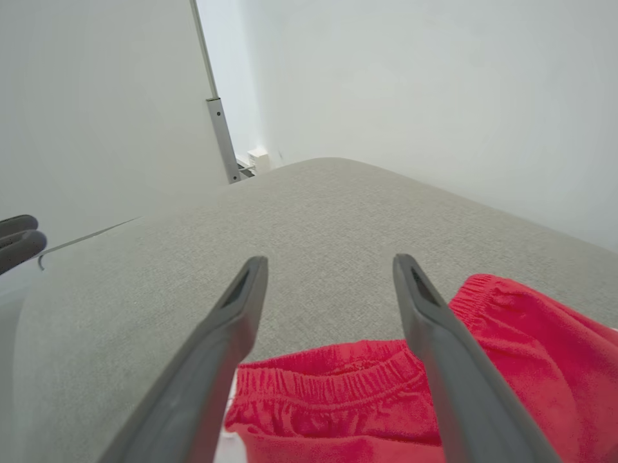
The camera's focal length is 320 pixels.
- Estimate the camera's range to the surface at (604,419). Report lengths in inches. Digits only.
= 5.5
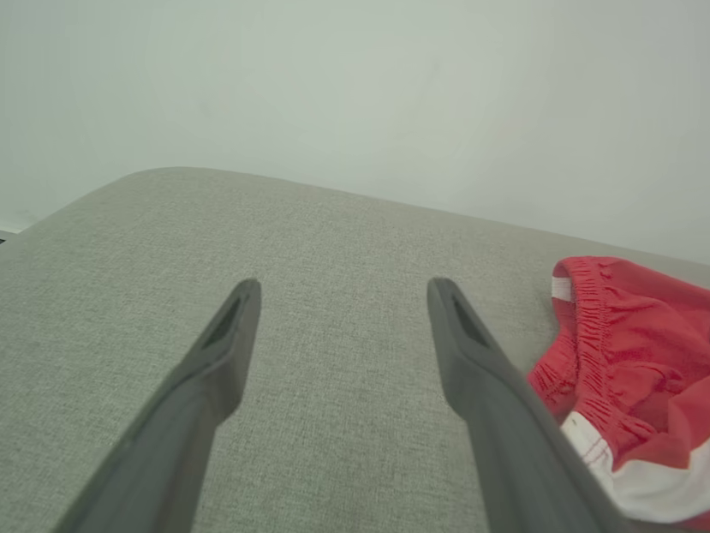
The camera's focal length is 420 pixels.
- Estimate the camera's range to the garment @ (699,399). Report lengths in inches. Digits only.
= 8.6
